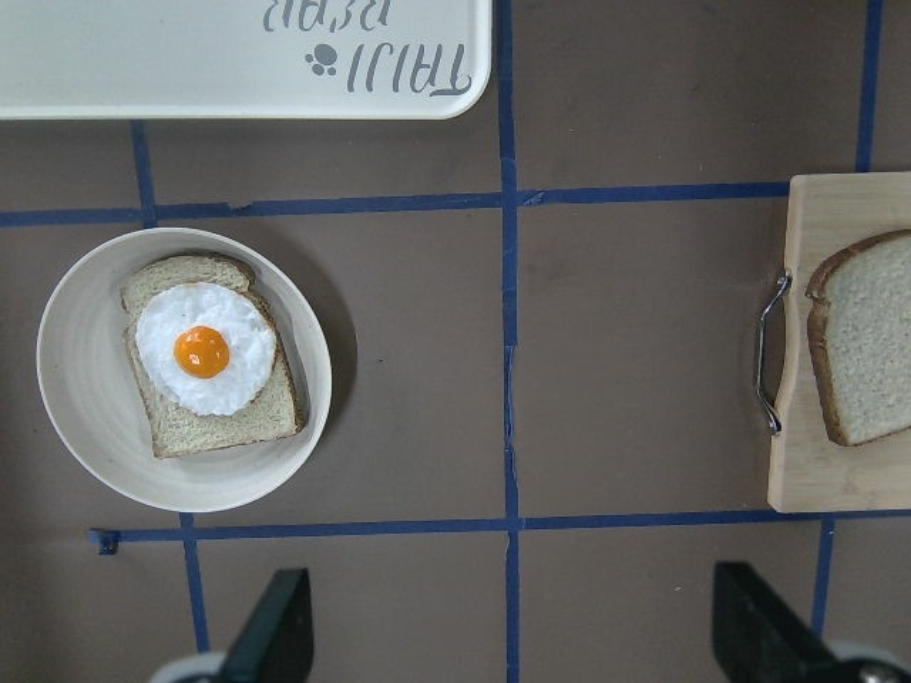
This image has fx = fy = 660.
By how much should the gripper move forward to bring its tips level with the cutting board at (817, 475) in mm? Answer: 306
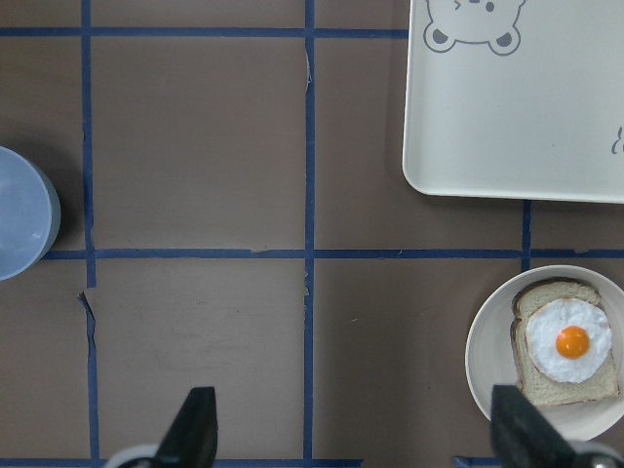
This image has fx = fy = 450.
By how much should the gripper move forward to bring its tips level with the tray at (514, 97) in mm? Answer: 351
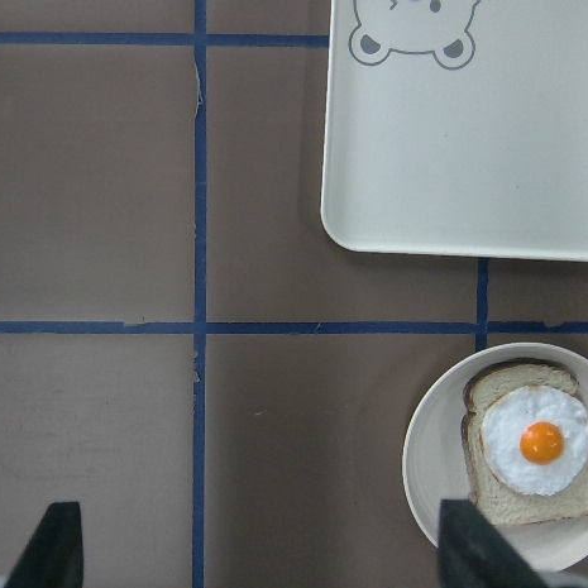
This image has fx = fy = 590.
By how much should the gripper move forward to bring its tips level with the tray at (468, 123) in mm? Answer: 349
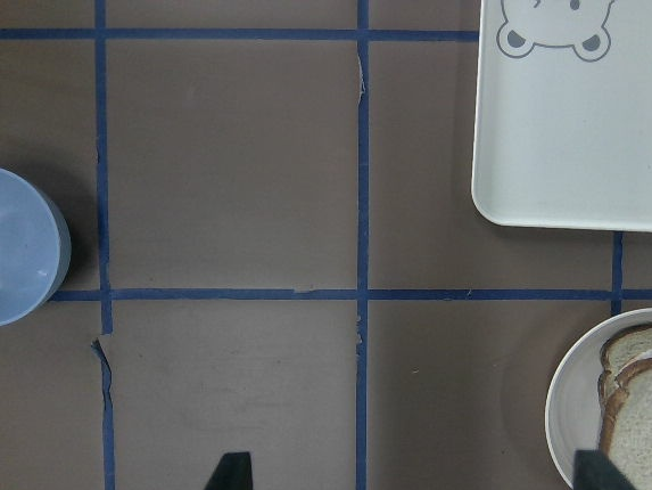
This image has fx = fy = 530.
By how much should the gripper move forward to bring its tips level with the tray at (603, 103) in mm? Answer: 349
